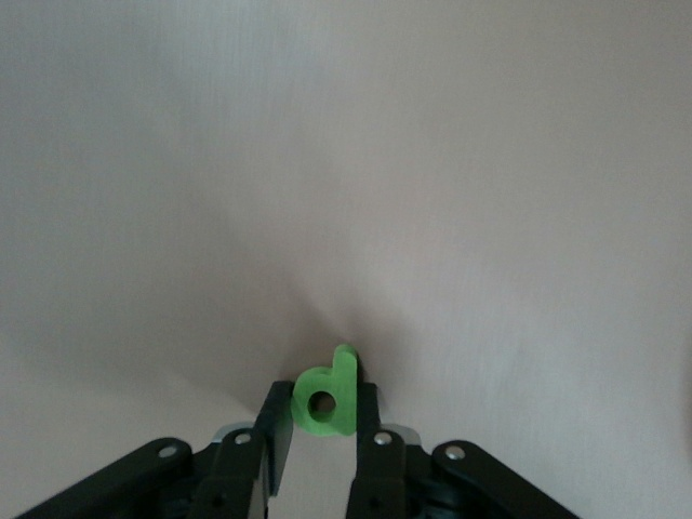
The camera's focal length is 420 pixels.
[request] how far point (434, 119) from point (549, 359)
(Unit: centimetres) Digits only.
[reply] 10.1
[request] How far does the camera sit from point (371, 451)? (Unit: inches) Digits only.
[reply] 4.4
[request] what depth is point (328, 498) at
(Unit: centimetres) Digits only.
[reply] 16.3
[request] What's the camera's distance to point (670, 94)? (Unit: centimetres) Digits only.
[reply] 15.1
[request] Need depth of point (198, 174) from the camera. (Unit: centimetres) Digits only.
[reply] 14.7
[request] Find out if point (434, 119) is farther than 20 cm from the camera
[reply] No
